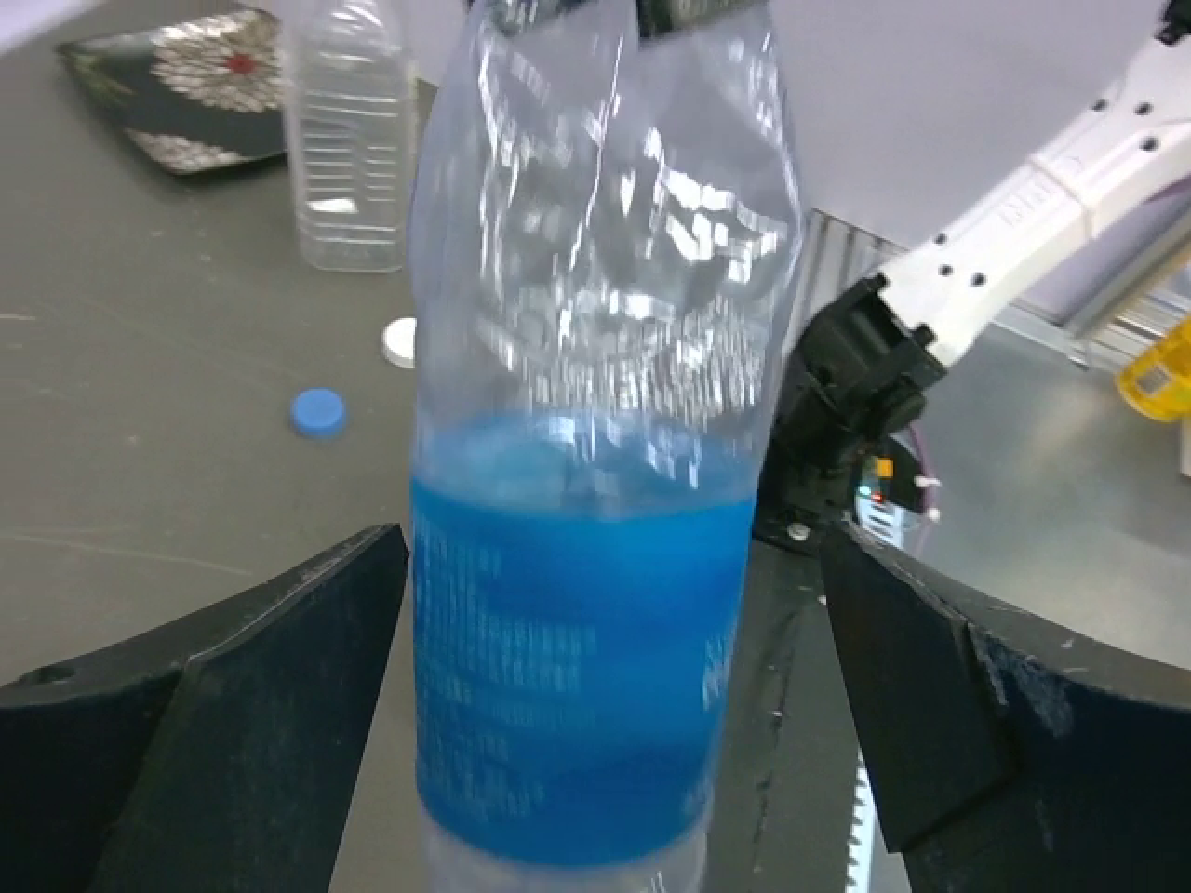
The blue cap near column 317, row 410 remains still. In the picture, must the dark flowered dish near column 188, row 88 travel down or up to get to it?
down
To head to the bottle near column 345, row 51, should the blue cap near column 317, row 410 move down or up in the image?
up
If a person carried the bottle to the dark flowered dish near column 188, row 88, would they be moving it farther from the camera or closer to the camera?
farther
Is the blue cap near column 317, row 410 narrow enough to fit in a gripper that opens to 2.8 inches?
yes
